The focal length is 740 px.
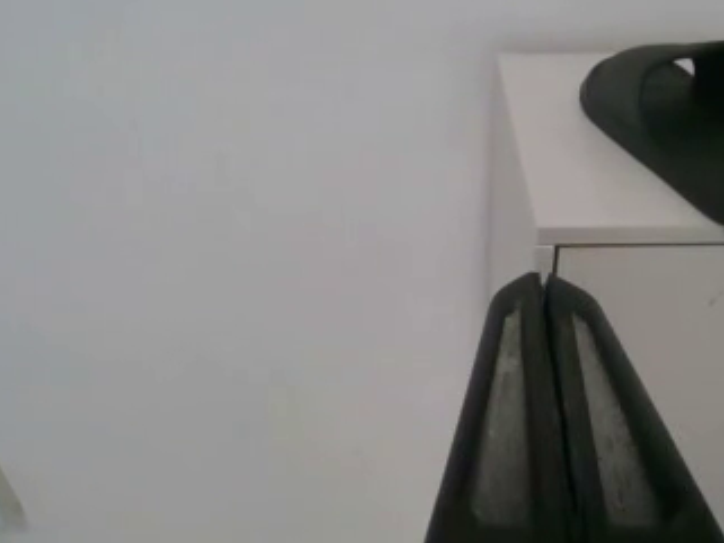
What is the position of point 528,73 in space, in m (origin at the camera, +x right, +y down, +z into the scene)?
(0.098, -0.117, 0.433)

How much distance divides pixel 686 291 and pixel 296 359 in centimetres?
38.3

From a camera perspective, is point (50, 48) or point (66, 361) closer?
point (50, 48)

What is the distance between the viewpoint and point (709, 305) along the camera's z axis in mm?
290

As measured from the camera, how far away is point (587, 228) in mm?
273

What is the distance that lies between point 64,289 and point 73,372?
0.271ft

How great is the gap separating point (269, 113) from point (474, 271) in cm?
18.4

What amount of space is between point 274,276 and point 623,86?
12.57 inches

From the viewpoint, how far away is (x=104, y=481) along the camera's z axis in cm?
70.3

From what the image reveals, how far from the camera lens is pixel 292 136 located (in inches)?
20.40

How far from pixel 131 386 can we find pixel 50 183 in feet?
0.60

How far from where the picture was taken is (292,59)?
493mm

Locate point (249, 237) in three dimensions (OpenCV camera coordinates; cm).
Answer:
(-8.1, -2.4, 56.0)

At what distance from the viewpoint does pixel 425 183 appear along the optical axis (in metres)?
0.53

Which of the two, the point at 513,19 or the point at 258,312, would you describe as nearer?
the point at 513,19

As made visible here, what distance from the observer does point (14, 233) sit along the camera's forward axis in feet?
1.88

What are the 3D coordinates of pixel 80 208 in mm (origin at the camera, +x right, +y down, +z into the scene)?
(-195, -43, 557)

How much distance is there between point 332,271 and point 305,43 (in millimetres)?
166

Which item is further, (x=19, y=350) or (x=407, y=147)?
(x=19, y=350)

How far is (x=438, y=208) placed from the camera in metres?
0.54

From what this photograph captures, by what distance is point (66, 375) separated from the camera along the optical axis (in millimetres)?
637
